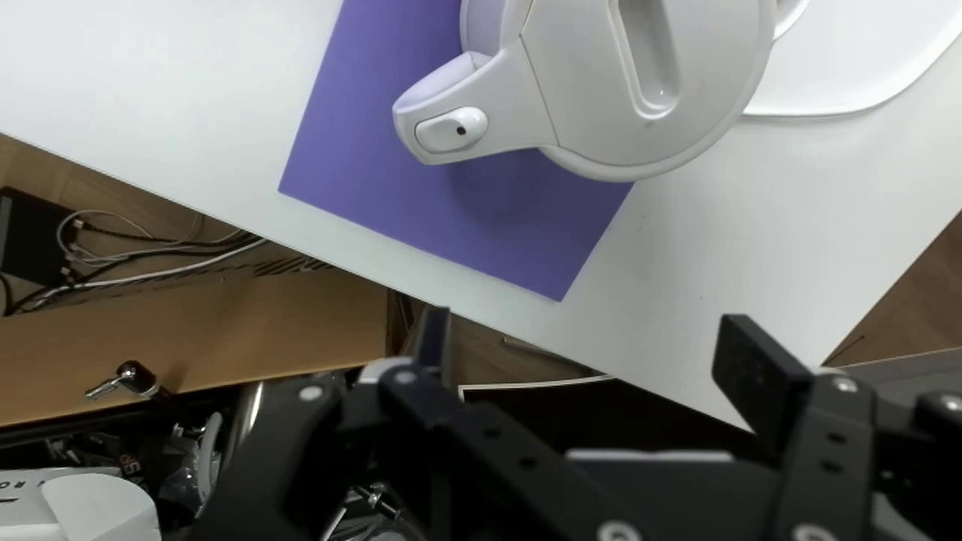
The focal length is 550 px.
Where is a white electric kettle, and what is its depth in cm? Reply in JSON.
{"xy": [609, 83], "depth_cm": 23.9}
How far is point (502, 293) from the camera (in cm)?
48.7
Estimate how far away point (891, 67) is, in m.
0.439
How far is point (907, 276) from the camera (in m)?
1.504
